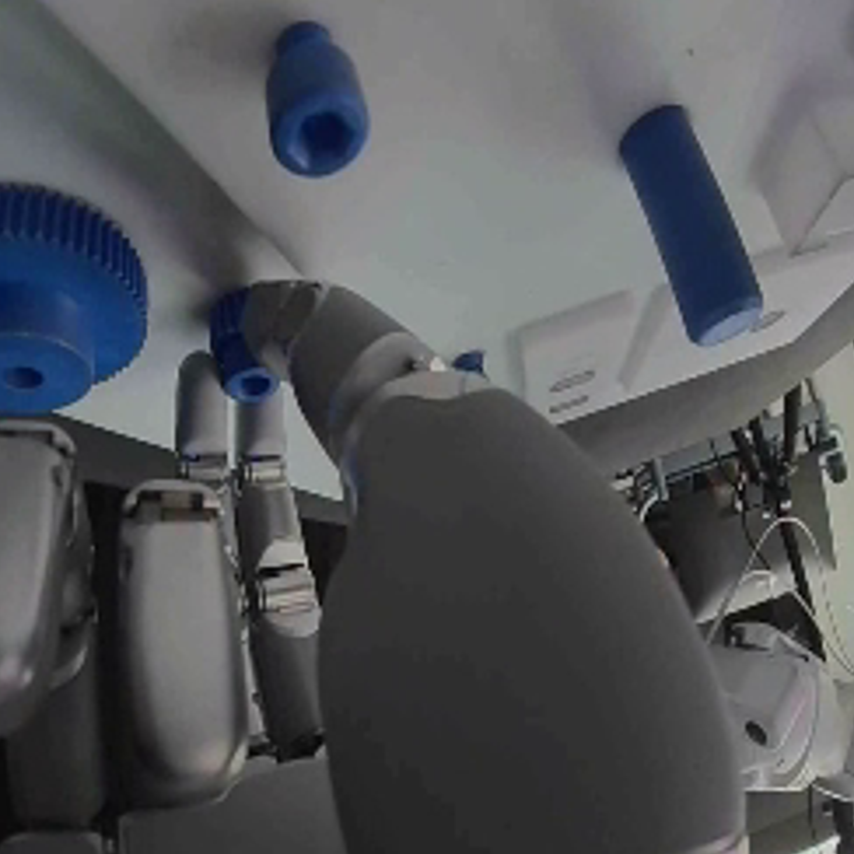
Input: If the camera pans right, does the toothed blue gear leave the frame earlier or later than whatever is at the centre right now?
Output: earlier
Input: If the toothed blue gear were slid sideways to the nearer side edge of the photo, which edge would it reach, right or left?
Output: left
